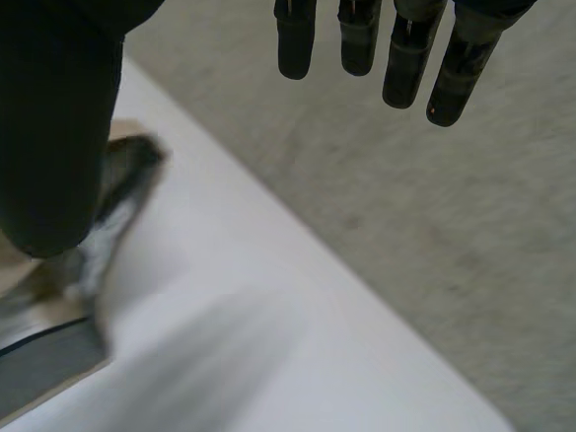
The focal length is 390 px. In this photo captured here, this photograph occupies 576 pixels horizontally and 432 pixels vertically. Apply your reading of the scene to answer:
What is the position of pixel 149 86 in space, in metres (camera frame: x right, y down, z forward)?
(-0.293, -0.275, 0.811)

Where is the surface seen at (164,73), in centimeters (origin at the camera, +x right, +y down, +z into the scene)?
(-26.7, -30.8, 82.7)

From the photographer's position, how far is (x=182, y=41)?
0.794m

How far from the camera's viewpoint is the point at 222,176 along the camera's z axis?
70.9 cm

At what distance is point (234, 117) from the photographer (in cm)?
77.7

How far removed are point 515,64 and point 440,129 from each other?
0.440 ft

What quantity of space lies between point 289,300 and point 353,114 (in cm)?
34.0

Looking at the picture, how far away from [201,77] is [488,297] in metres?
0.672

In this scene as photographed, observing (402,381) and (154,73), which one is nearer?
(402,381)

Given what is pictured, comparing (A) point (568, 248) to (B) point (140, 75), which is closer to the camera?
(A) point (568, 248)

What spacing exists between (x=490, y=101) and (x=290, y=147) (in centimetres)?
34.0

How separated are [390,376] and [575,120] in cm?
44.7

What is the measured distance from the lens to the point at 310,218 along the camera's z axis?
29.38 inches

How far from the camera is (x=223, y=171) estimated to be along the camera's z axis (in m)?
0.724

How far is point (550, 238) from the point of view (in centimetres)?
58.7

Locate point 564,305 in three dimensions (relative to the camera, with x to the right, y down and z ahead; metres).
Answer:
(0.420, 0.136, 0.594)

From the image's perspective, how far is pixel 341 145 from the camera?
2.283ft

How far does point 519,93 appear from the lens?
1.875ft

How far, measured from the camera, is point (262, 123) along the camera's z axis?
0.753 m
